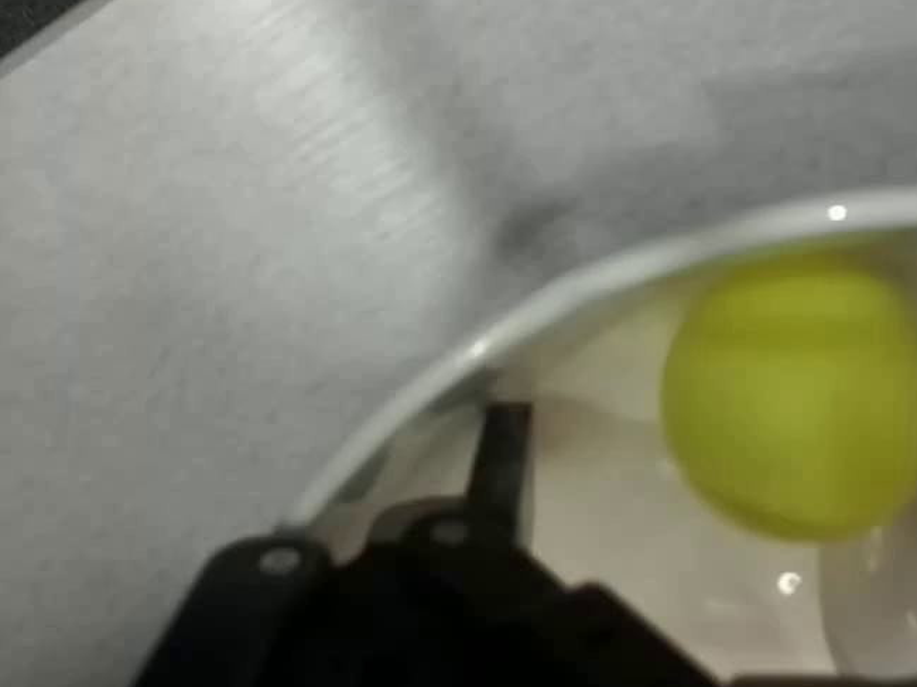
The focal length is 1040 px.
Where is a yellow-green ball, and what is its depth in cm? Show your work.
Position in the image: (806, 395)
Opposite edges: (741, 525), (869, 268)
Size in the image = sqrt((869 - 741)**2 + (525 - 268)**2) = 287 px
Actual size ~ 4.7 cm
Depth = focal length * actual size / size in the image = 1040 * 4.7 / 287 = 17.0 cm
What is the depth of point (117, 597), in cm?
22.0
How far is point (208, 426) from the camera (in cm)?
20.5
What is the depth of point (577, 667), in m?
0.09
